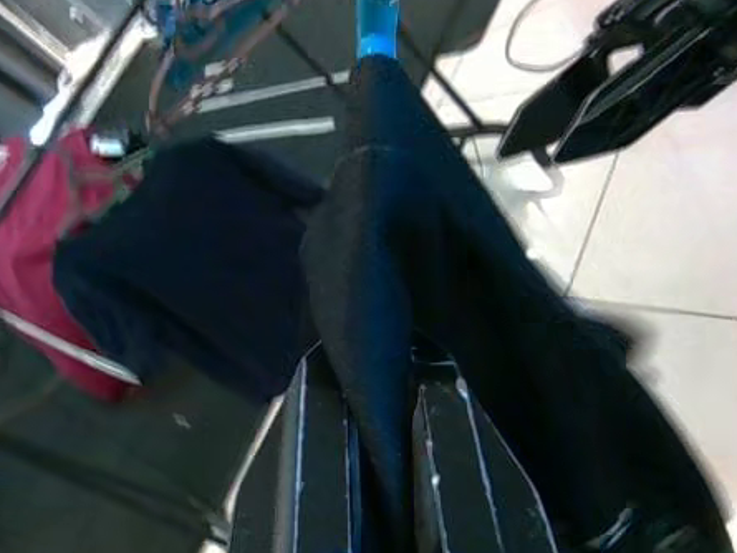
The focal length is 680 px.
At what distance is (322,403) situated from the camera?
0.259 feet

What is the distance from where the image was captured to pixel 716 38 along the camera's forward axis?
30.9 cm

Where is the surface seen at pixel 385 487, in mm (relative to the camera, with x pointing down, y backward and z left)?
(23, -74, -2)

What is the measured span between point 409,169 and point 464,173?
2.0 centimetres

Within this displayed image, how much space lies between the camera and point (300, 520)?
0.214 feet

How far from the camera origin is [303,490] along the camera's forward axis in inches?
2.67

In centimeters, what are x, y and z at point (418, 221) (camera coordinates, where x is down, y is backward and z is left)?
(-0.9, -11.1, -0.8)

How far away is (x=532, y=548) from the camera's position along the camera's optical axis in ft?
0.22

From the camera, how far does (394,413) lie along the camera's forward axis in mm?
80

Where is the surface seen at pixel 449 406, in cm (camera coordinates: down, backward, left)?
(1.5, -7.9, -0.9)

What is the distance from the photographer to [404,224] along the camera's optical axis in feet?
0.36

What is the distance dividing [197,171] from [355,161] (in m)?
0.84

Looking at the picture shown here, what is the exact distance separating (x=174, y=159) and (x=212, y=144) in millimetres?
57

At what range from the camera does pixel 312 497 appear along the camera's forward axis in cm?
6.7

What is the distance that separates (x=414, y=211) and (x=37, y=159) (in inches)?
36.01

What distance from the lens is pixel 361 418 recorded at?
0.08m
